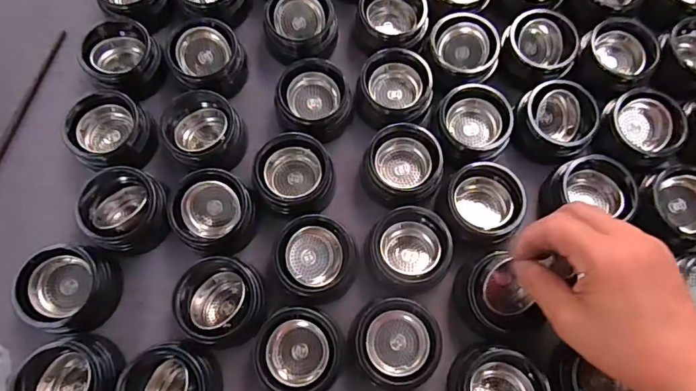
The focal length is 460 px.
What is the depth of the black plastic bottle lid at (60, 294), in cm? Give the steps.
Opposite edges: (12, 289), (122, 289)
Actual size ≈ 8.1 cm
Apparent size = 122 - 12 = 110 px
Depth = focal length * actual size / apparent size = 460 * 8.1 / 110 = 33.9 cm
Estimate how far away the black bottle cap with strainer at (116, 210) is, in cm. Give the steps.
Opposite edges: (75, 211), (166, 211)
Actual size ≈ 7.0 cm
Apparent size = 166 - 75 = 91 px
Depth = focal length * actual size / apparent size = 460 * 7.0 / 91 = 35.4 cm
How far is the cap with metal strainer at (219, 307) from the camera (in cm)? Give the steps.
Opposite edges: (172, 302), (265, 302)
Actual size ≈ 6.9 cm
Apparent size = 265 - 172 = 93 px
Depth = focal length * actual size / apparent size = 460 * 6.9 / 93 = 34.1 cm
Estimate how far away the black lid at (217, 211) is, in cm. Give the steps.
Opposite edges: (167, 211), (256, 211)
Actual size ≈ 6.9 cm
Apparent size = 256 - 167 = 89 px
Depth = focal length * actual size / apparent size = 460 * 6.9 / 89 = 35.7 cm
